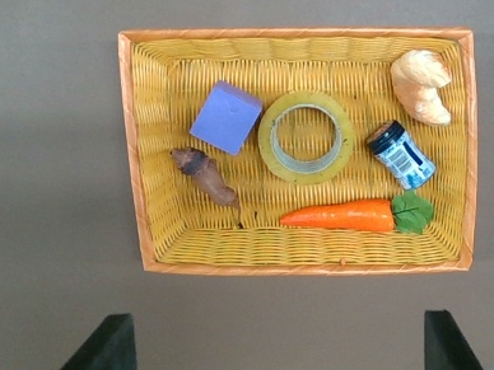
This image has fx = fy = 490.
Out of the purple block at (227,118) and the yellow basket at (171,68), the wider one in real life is the yellow basket.
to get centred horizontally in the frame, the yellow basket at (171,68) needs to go right.
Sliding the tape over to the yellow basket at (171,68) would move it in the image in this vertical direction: up.
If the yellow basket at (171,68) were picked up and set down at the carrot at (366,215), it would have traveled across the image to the right.
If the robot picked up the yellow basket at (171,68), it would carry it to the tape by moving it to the right in the frame.
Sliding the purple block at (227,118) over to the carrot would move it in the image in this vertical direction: down.
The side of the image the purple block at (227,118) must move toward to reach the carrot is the right.
